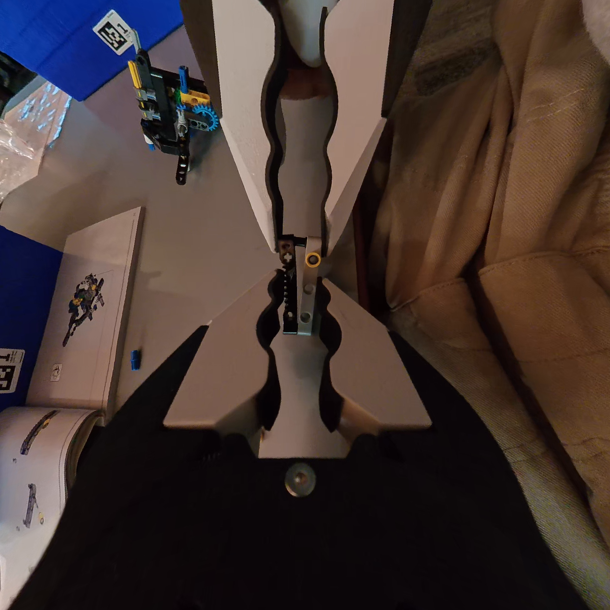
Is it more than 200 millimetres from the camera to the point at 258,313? nope
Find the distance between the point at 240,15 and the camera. 97 millimetres
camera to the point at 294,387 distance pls 148 millimetres
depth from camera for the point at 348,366 80 millimetres
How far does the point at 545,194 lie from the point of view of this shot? 108 millimetres
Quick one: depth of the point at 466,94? 158 millimetres
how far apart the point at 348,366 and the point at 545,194 113 millimetres
